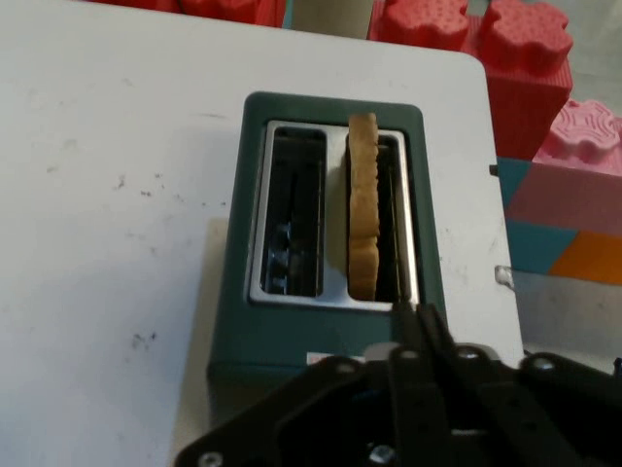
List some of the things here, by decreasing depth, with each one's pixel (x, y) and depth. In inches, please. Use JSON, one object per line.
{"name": "pink toy block", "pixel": [560, 197], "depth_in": 40.6}
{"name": "pink toy block", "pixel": [585, 135], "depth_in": 38.1}
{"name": "pink toy block", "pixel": [514, 34], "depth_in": 32.9}
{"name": "red toy block", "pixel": [523, 49], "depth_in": 32.8}
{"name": "pink toy block", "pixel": [438, 23], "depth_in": 32.5}
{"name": "bread slice", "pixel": [362, 134], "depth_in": 12.5}

